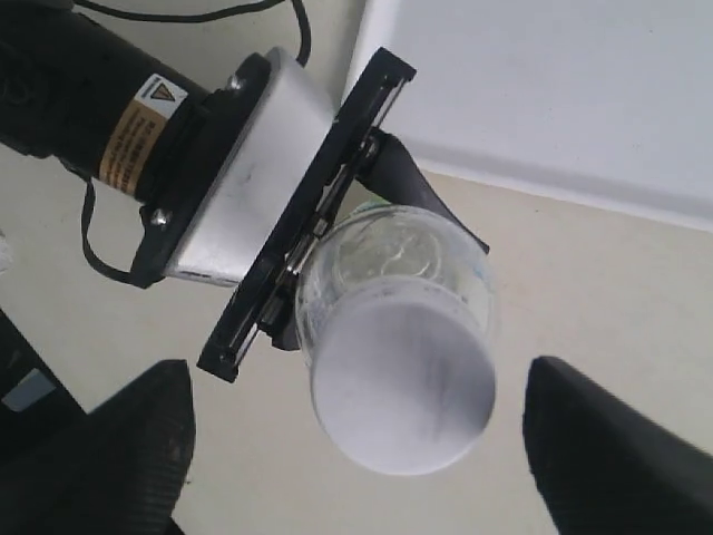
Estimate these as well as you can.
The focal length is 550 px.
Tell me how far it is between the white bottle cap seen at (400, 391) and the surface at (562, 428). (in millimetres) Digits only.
31
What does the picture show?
A black and silver robot gripper is around a clear container with a white lid, seen from above over a pale surface.
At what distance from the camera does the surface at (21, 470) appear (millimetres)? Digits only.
75
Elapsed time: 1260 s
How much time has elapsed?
1260 s
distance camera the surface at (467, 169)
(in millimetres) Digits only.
339
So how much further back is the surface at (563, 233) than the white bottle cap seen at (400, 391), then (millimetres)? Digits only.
234
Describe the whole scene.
A clear container with a plain white lid sits at a robot gripper with black fingers and a silver body. The surface below is pale beige, with part of a white tray-like object at the upper right. Blurry dark shapes stick into view at the lower left and lower right.
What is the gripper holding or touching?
A clear container with a white lid
